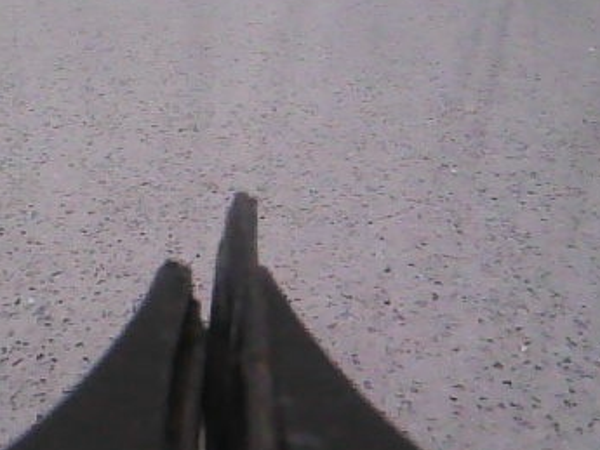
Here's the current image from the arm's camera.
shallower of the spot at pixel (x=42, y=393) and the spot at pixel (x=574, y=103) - The spot at pixel (x=42, y=393).
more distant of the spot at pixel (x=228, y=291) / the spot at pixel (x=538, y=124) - The spot at pixel (x=538, y=124).
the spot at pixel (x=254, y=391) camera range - 0.09 m.
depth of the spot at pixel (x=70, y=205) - 0.33 m.
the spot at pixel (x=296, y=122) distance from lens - 0.42 m.
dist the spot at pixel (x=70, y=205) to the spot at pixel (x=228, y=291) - 0.23 m.
